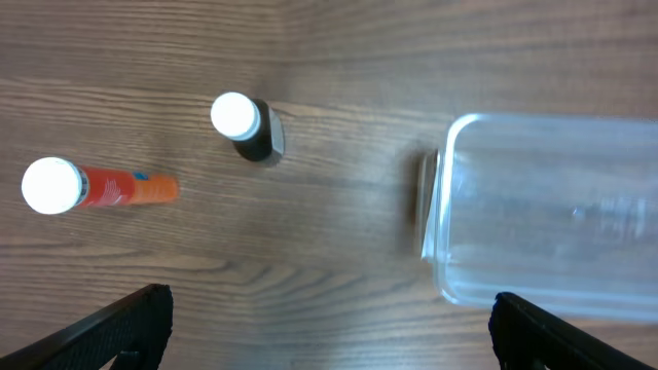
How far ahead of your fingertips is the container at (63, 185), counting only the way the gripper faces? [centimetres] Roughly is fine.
10 cm.
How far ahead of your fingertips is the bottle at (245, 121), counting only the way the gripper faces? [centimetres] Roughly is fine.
15 cm.
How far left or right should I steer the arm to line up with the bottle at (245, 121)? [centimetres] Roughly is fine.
6 cm left.
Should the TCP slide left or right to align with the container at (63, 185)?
Left.
